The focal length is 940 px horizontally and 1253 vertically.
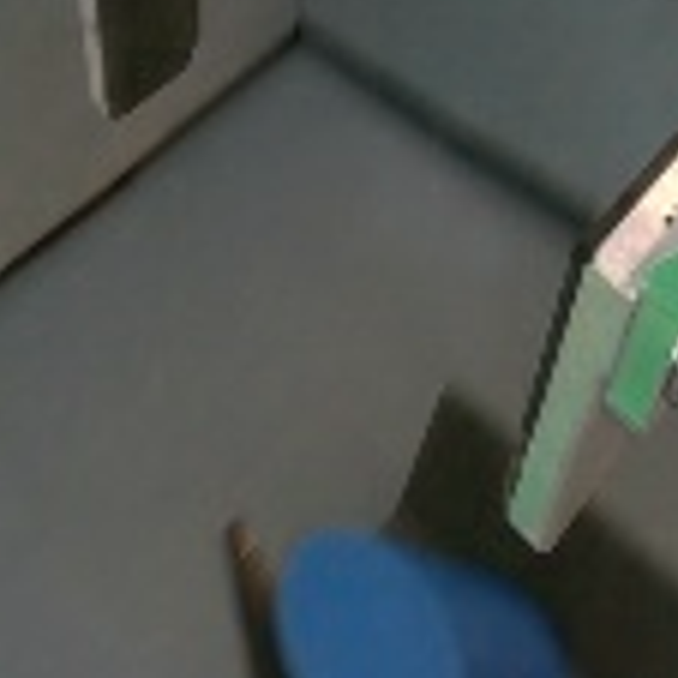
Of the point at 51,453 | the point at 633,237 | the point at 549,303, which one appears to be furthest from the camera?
the point at 549,303

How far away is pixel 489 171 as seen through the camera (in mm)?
469

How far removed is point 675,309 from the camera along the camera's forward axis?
11.2 cm

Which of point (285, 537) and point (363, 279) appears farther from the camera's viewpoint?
point (363, 279)

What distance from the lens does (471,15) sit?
1.545ft

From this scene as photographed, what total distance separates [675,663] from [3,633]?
0.235m

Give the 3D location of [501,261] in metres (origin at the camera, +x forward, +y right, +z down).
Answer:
(0.435, 0.072, -0.026)

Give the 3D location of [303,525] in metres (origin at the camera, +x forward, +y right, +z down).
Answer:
(0.362, -0.014, 0.054)

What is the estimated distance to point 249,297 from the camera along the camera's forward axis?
429 millimetres

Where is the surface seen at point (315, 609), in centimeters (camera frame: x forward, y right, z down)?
(23.0, -0.6, 5.0)

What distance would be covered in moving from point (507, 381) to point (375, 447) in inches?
2.38

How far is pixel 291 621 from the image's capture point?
0.232 meters

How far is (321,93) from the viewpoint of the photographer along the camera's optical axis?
0.507 metres

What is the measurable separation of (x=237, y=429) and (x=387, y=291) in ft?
0.285

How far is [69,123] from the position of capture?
17.94 inches

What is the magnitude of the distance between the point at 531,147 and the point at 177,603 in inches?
9.03

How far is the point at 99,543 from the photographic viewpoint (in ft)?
1.182

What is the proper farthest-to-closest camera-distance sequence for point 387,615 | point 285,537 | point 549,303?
point 549,303 → point 285,537 → point 387,615

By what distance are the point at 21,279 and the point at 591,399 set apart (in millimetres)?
368

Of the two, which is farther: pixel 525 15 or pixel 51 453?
pixel 525 15

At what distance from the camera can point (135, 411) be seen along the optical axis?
39.6 centimetres

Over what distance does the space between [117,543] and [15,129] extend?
0.562ft
